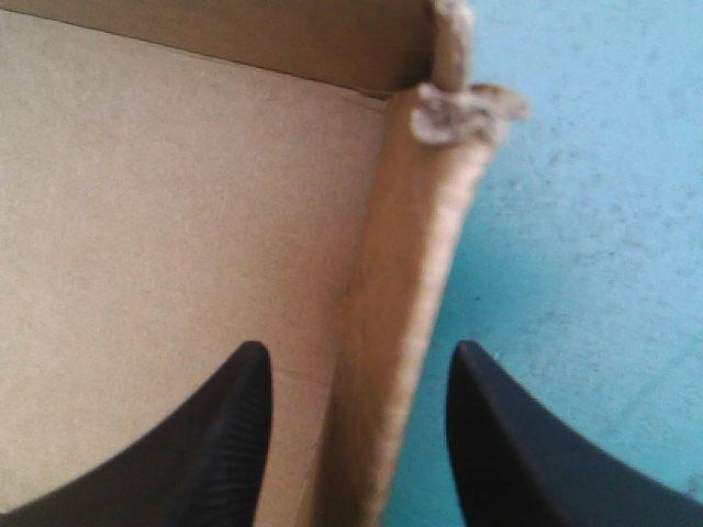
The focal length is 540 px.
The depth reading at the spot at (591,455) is 3.0 inches.
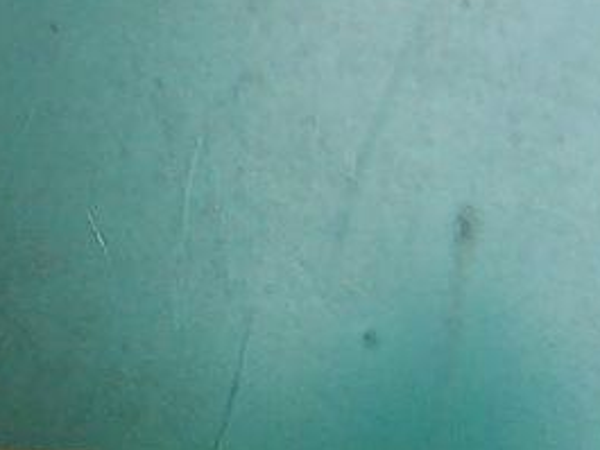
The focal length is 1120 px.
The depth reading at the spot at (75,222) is 11.7 inches.
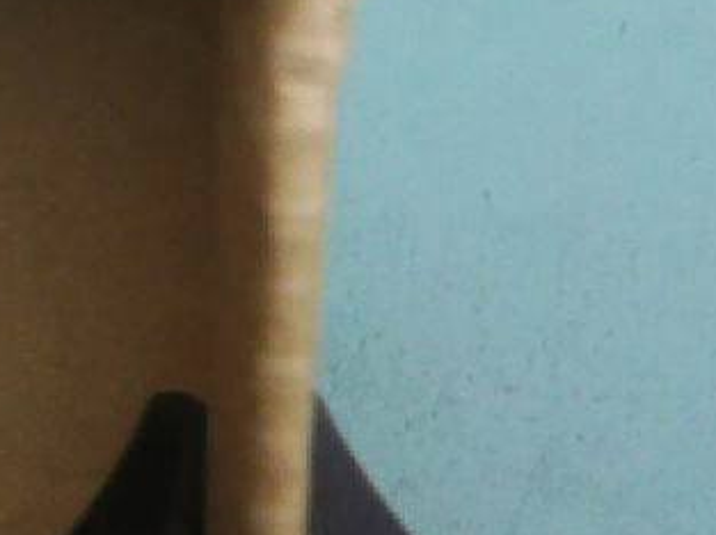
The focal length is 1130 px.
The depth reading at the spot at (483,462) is 14.9 inches.
